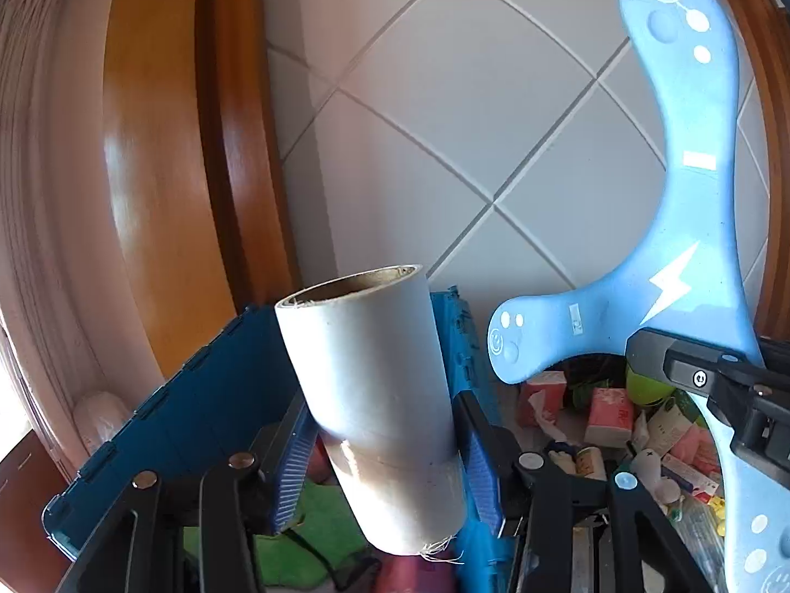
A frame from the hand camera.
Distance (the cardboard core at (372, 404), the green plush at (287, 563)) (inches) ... 10.7
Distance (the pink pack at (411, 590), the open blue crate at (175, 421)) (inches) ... 13.8
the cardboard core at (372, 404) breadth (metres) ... 0.040
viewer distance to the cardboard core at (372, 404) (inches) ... 3.4
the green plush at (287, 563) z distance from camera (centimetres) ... 23.7
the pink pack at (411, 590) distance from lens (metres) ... 0.194
